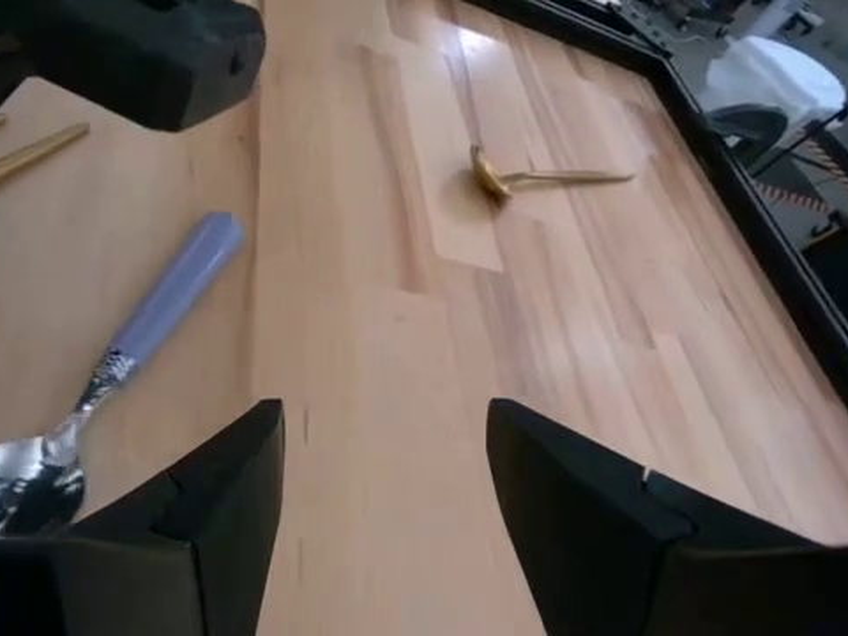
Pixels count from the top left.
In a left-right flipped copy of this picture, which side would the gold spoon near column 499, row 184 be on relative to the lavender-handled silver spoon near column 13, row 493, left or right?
Left
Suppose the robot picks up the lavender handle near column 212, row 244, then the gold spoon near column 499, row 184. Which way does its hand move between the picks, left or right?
Right
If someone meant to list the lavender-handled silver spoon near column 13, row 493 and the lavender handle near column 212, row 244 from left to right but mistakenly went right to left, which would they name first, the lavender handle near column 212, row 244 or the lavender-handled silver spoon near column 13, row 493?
The lavender handle
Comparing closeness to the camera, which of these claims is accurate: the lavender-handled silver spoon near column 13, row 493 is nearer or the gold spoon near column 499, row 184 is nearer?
The lavender-handled silver spoon is nearer
